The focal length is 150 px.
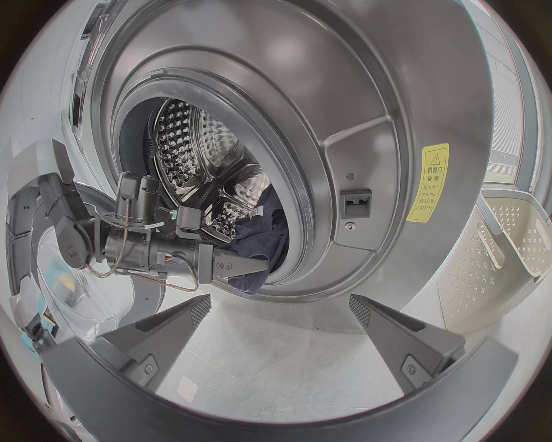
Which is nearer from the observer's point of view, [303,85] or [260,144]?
[303,85]

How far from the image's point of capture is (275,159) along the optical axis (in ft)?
0.30

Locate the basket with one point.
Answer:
(506,241)

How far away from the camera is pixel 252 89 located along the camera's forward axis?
0.07 metres

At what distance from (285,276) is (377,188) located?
0.518 feet

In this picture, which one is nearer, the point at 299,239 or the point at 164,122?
the point at 299,239

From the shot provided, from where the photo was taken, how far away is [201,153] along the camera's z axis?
456 millimetres

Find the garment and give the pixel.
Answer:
[261,235]

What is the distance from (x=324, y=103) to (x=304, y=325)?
0.48 metres

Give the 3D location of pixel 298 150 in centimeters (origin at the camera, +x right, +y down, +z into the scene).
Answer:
(1.3, -4.4, 8.8)

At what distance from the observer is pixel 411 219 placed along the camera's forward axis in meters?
0.08

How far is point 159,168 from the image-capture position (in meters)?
0.25

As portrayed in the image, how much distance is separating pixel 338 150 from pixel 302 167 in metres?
0.03

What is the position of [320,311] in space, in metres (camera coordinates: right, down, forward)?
(0.082, 0.173, 0.249)

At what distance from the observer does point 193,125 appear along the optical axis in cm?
38.7

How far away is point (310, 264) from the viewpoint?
0.16 meters

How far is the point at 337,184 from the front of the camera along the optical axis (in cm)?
9.4

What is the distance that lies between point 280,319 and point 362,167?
46.2 cm

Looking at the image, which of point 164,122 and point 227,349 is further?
point 227,349
